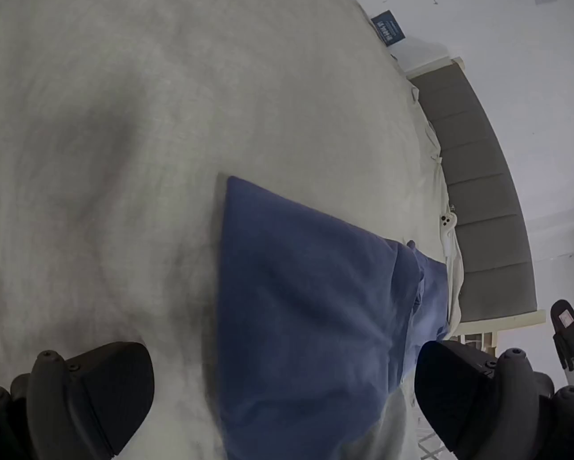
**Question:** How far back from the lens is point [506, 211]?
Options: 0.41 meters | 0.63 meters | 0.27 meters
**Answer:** 0.63 meters

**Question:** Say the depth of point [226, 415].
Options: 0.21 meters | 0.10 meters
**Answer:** 0.10 meters

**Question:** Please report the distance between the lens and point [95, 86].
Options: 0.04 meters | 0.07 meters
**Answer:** 0.07 meters

